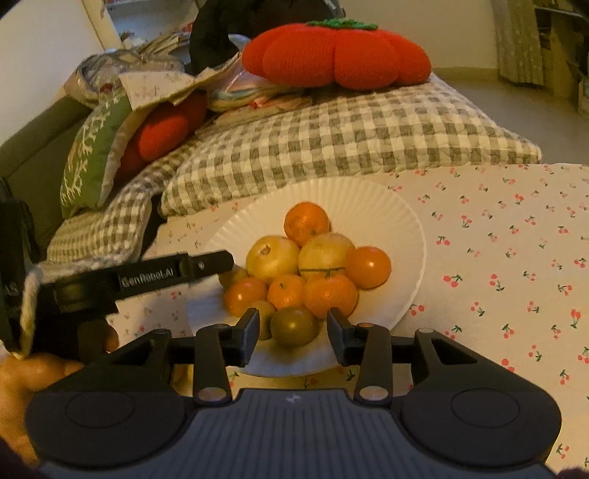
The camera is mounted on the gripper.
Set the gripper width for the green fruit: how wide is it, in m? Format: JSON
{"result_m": 0.034}
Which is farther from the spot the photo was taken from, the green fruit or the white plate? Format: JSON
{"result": "white plate"}
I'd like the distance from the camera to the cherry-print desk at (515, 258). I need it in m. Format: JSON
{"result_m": 0.191}
